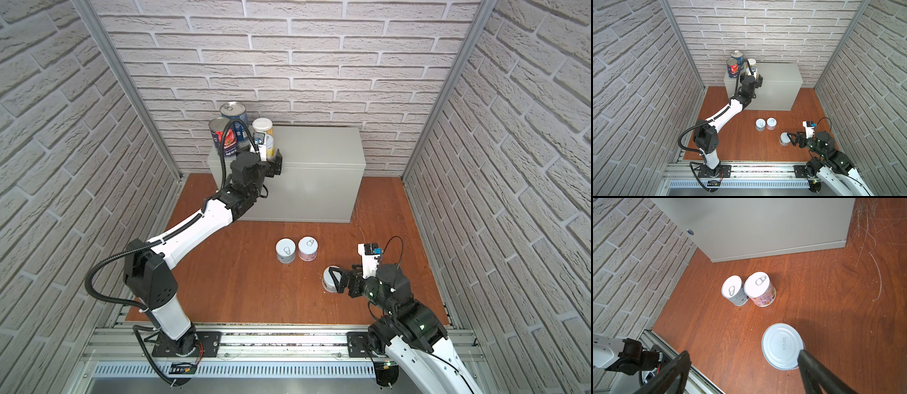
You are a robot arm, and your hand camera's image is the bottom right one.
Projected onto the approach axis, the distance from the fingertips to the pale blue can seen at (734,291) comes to 23.8 cm.
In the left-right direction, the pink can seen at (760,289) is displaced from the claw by 4.7 cm right.
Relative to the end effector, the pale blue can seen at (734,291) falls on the left.
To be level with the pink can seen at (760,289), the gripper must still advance 19.8 cm.
